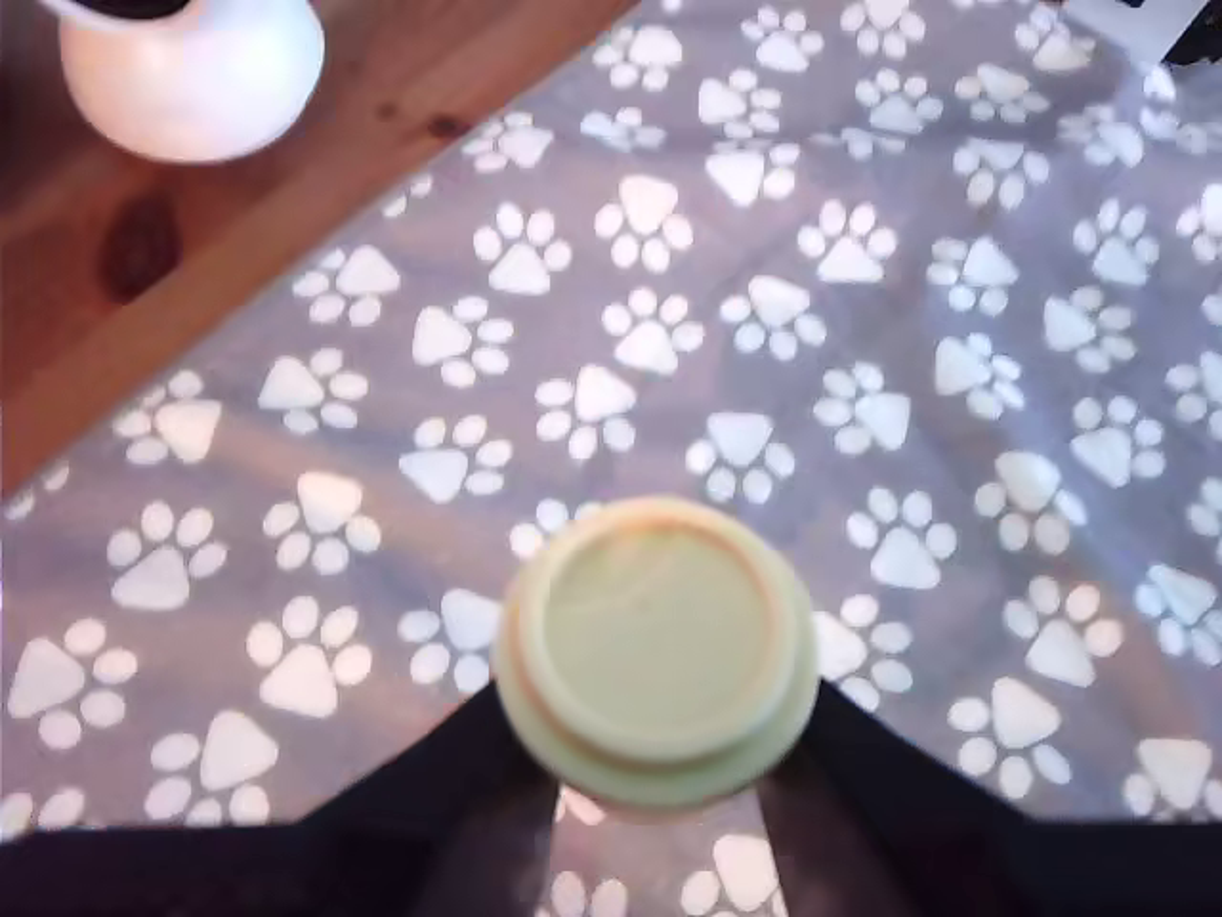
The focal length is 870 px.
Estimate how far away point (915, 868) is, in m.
0.068
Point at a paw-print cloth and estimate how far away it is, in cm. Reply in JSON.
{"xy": [900, 289], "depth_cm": 29.8}
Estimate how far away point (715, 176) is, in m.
0.308
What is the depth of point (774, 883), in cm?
22.5
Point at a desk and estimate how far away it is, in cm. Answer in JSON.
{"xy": [115, 289], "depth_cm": 27.6}
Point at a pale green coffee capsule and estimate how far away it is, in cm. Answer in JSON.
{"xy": [655, 648], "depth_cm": 8.4}
